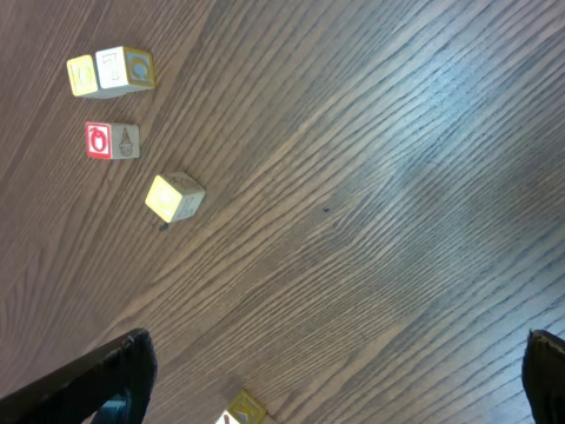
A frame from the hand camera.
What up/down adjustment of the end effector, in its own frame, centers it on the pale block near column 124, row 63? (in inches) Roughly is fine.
2 in up
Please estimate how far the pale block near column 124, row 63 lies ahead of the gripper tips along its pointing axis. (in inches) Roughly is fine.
10 in
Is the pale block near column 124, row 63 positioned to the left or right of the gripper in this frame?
Left
